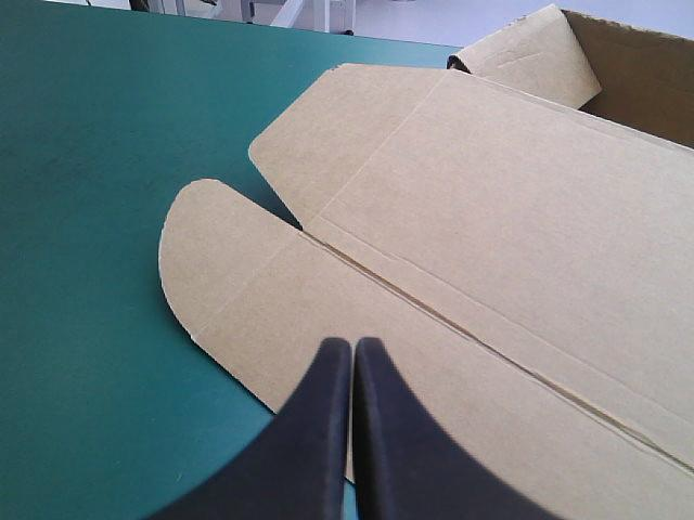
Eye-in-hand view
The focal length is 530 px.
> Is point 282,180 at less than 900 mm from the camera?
Yes.
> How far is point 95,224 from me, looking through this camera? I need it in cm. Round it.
41 cm.
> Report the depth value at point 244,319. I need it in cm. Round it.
32 cm.
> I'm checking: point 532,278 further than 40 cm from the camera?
No.
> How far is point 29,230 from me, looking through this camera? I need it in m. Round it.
0.40 m.
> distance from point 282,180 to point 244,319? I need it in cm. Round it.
11 cm.
